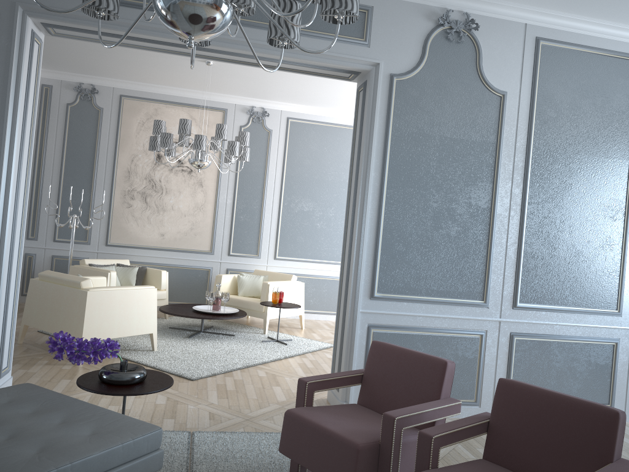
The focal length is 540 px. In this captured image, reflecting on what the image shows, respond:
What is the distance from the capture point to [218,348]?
4910 mm

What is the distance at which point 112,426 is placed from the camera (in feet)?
6.41

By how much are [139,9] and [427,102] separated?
72.6 inches

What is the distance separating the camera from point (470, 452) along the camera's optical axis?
3002 millimetres

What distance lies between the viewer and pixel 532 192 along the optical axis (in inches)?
145

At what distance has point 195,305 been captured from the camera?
5.86m

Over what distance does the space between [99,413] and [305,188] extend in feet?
17.0

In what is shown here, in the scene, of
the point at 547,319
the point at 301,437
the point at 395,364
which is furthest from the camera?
the point at 547,319

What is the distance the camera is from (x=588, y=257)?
377cm

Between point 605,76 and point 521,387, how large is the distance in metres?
2.69

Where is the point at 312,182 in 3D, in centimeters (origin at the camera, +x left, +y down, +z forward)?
(2, -57, 709)

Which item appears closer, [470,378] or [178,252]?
[470,378]

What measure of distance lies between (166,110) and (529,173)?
4.59 meters

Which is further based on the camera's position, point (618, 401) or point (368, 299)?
point (618, 401)

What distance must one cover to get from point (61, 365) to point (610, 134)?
4.25 metres

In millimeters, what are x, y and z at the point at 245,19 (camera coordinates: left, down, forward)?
(416, -1247, 3281)

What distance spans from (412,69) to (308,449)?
7.88ft

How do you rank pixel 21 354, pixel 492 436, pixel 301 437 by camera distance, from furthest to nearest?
pixel 21 354, pixel 301 437, pixel 492 436

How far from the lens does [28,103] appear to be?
3139 mm

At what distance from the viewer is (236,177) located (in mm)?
6880

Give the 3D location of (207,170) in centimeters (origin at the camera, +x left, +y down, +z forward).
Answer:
(133, -70, 682)

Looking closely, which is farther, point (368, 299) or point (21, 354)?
point (21, 354)

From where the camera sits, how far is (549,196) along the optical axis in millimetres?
3708
